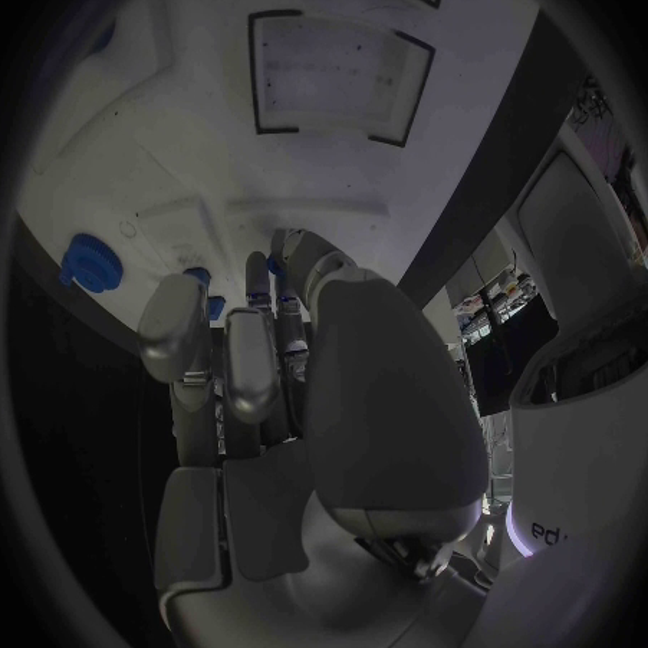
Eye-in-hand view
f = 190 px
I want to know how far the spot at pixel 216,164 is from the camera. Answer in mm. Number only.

83

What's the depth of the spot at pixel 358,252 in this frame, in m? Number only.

0.152

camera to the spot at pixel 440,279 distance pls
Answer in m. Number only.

0.218

